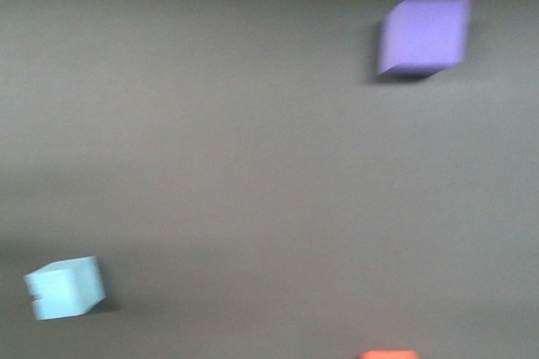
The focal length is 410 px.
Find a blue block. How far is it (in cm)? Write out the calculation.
Pixel: (64, 288)
Edges: (33, 297), (101, 280)
Span in pixels = sqrt((101 - 33)**2 + (297 - 280)**2) = 70 px
Real span ~ 8.8 cm
Depth = focal length * real span / span in pixels = 410 * 8.8 / 70 = 51.5 cm
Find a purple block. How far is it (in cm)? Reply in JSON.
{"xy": [424, 36], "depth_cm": 41.3}
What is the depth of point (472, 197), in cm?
49.5
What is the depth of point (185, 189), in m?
0.529
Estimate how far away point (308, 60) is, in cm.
47.8
